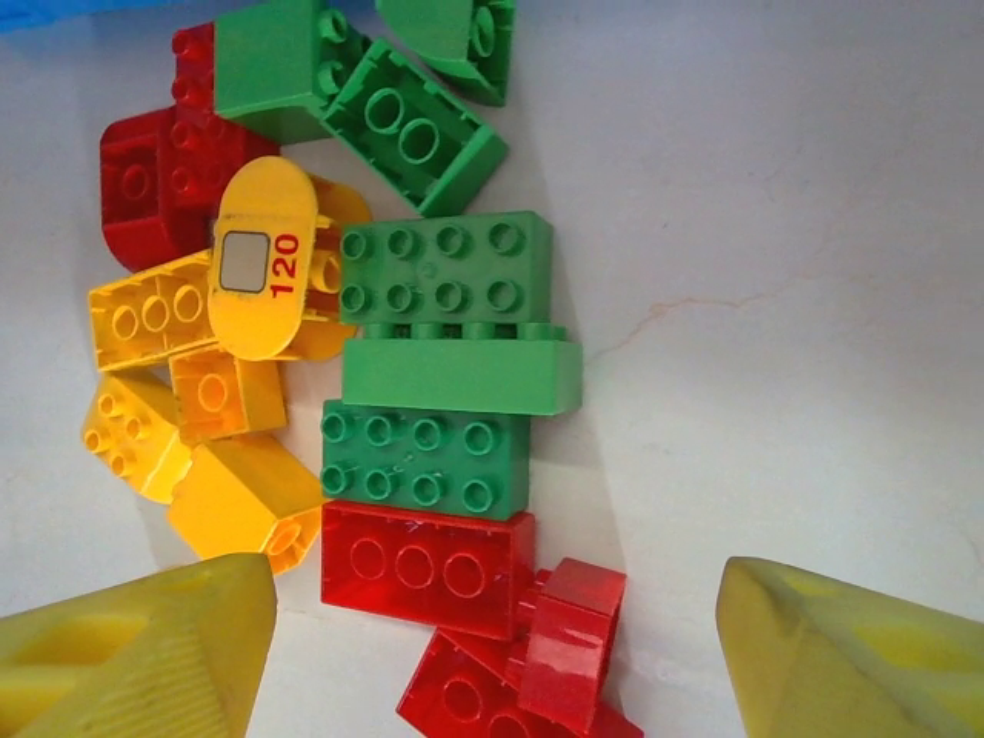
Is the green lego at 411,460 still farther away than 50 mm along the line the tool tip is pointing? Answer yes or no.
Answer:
Yes
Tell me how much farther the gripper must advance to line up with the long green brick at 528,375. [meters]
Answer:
Approximately 0.068 m
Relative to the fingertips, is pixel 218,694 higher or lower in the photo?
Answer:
Lower
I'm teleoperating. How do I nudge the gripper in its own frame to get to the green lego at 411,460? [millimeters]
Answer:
Left: 25 mm, then down: 33 mm, then forward: 79 mm
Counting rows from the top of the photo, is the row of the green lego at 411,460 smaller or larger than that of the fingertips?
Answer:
Smaller
